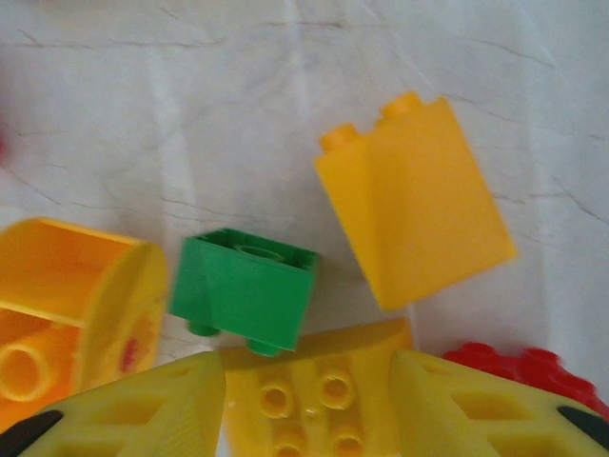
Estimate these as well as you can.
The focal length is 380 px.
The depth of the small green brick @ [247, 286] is 3.4 inches.
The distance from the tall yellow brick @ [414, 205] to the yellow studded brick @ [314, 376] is 2.1 inches.
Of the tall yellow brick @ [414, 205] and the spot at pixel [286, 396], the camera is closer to the tall yellow brick @ [414, 205].
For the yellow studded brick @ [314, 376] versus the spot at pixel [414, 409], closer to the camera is the spot at pixel [414, 409].
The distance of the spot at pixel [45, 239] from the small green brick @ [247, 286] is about 2.3 inches.
